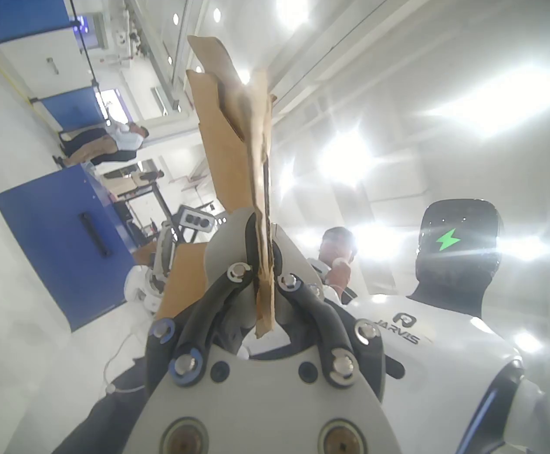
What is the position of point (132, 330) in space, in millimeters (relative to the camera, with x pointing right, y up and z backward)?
(-1924, -1400, -2658)

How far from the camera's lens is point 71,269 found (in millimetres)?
494

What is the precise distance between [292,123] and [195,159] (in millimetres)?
3548

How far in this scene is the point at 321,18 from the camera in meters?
3.605

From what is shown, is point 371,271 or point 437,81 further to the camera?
point 371,271

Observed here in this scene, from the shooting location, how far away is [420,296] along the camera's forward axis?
46.6 cm

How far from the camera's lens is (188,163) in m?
7.007

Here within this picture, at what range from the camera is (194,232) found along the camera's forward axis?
394 mm

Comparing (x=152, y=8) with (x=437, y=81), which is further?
(x=152, y=8)

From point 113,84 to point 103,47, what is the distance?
2.883 feet

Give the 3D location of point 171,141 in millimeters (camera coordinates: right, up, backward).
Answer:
(-2736, 2250, -5339)

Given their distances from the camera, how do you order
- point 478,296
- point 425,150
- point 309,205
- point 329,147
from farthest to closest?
point 309,205, point 329,147, point 425,150, point 478,296

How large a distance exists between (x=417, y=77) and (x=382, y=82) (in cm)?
63.0

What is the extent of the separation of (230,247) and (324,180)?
6.362m

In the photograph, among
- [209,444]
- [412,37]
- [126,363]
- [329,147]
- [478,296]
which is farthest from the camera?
[329,147]

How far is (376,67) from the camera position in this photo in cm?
386.2

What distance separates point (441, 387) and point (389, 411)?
7.7cm

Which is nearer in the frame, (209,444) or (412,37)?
(209,444)

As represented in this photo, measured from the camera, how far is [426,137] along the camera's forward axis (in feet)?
12.917

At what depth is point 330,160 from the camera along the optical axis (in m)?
5.739

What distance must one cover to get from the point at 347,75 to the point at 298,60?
3.751 ft

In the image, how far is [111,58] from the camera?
15.583 feet

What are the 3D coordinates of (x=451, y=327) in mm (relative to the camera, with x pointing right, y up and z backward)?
(294, -168, -338)
